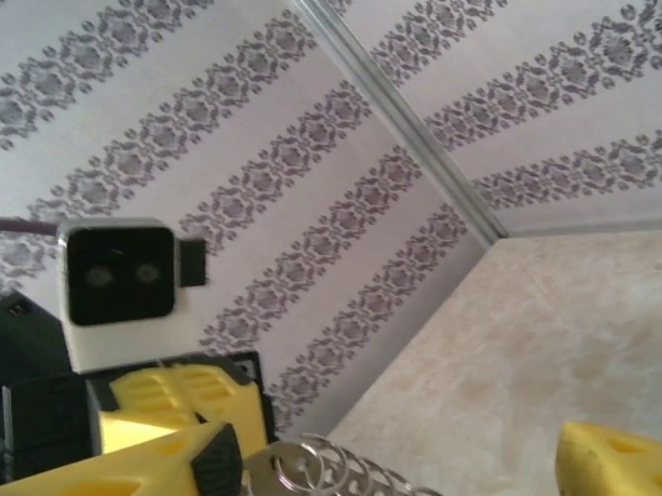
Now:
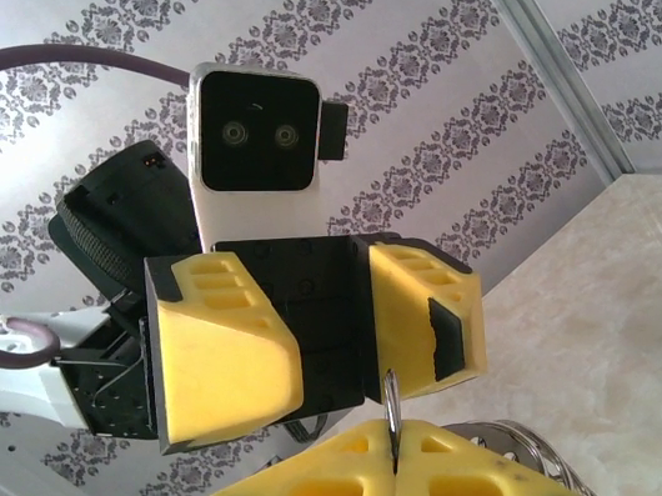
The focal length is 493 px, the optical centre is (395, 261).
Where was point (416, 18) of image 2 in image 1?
[293, 113]
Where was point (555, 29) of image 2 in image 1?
[421, 117]
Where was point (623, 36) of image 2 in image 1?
[478, 122]
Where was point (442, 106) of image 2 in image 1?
[327, 192]
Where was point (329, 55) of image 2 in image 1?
[210, 152]
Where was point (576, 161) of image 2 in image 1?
[457, 231]
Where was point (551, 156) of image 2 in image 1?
[434, 228]
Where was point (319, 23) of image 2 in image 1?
[197, 122]
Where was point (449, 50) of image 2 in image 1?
[327, 140]
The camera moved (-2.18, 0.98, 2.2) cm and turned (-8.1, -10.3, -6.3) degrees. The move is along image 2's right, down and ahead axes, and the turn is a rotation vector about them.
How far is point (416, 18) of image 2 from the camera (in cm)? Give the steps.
Match in image 1: (293, 113)
Lens distortion: small
Without the rotation = (293, 113) rotated by (8.1, 10.3, 6.3) degrees = (401, 31)
Shift in x = 401 - 416 = -15 px
Pixels from centre = 401 - 395 = 6 px
Depth = (focal length * move right - pixels from centre * move ahead) / shift = (493 * (-2.18) - 6 * 2.2) / (-15) = (-1074.74 - 13.2) / (-15) = -1087.94 / (-15) = 72.5 cm
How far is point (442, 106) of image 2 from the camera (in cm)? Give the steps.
Match in image 1: (327, 192)
Lens distortion: small
Without the rotation = (327, 192) rotated by (8.1, 10.3, 6.3) degrees = (427, 117)
Shift in x = 427 - 442 = -15 px
Pixels from centre = 427 - 395 = 32 px
Depth = (focal length * move right - pixels from centre * move ahead) / shift = (493 * (-2.18) - 32 * 2.2) / (-15) = (-1074.74 - 70.4) / (-15) = -1145.14 / (-15) = 76.3 cm
